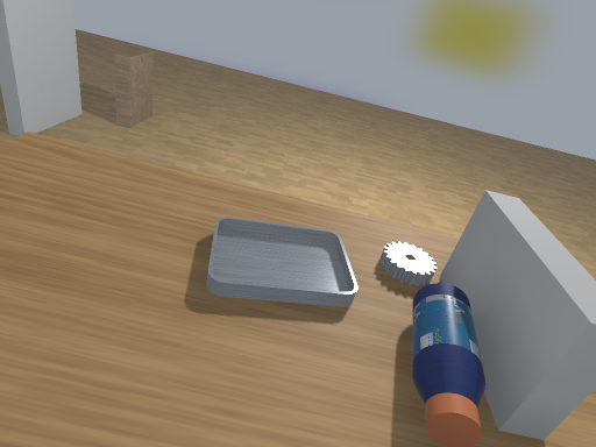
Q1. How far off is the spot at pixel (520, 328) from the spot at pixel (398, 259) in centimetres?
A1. 13.6 centimetres

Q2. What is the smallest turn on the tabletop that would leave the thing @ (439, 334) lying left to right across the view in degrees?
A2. 75 degrees

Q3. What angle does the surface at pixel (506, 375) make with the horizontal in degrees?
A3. 90 degrees

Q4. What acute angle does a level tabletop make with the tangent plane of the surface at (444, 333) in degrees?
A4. 26 degrees

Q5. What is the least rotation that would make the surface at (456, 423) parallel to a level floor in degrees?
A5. 90 degrees

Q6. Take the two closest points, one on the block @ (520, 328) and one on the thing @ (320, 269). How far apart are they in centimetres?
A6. 9.5 centimetres

